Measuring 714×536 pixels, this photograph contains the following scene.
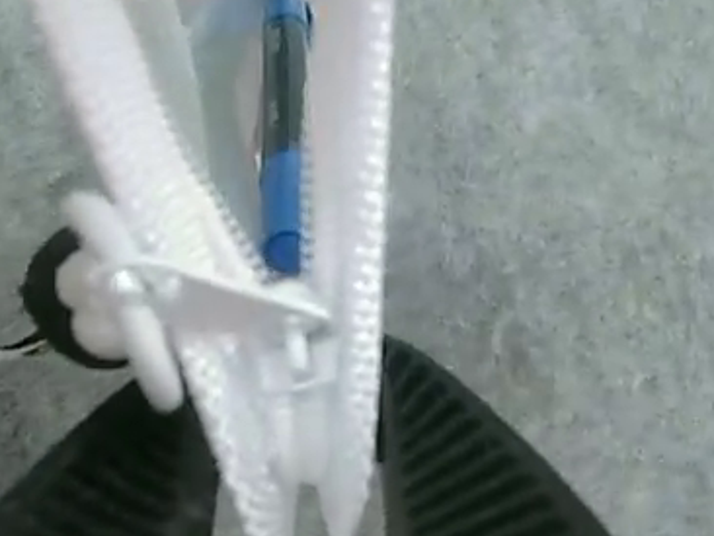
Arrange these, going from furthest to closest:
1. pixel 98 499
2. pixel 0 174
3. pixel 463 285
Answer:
pixel 463 285
pixel 0 174
pixel 98 499

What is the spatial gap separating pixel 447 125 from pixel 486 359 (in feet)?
0.26

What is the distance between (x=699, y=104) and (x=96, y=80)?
0.28m

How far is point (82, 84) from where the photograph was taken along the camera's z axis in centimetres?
10.1

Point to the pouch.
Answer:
(363, 69)

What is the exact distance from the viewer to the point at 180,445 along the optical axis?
4.13 inches

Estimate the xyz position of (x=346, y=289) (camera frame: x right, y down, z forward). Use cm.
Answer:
(-0.1, 0.3, 11.3)

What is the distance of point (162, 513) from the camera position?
9.5cm

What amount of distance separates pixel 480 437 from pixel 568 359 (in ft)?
0.69

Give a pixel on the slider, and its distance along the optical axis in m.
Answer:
[233,299], 0.106 m

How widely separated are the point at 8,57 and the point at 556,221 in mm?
185

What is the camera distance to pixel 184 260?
0.10 metres

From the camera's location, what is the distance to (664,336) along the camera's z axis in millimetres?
321

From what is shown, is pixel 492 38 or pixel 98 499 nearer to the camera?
pixel 98 499

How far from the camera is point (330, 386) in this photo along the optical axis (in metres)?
0.12

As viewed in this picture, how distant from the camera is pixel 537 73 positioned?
31.0cm

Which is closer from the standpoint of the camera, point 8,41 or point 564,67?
point 8,41

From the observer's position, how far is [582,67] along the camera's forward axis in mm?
315

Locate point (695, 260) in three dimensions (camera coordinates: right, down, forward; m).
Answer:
(0.124, -0.003, 0.327)
